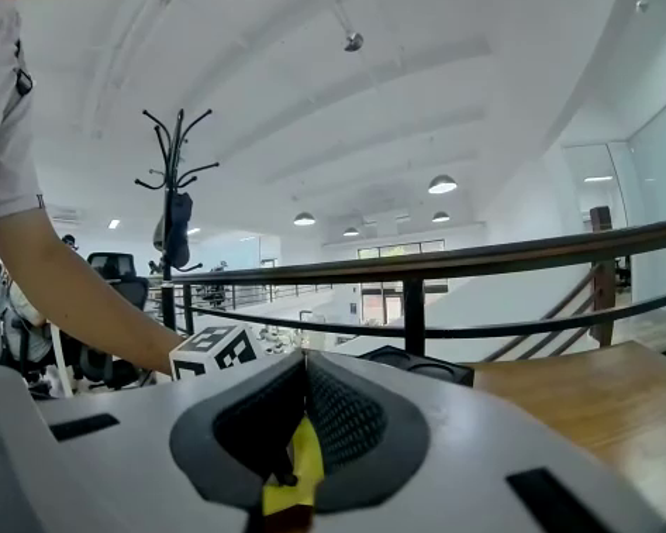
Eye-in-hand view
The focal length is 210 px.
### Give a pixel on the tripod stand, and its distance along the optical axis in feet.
Tripod stand not found

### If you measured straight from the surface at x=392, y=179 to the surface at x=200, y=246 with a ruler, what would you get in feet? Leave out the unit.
24.6

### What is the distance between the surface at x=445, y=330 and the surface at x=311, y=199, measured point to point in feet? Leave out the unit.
22.9

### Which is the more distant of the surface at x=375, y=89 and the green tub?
No green tub in view

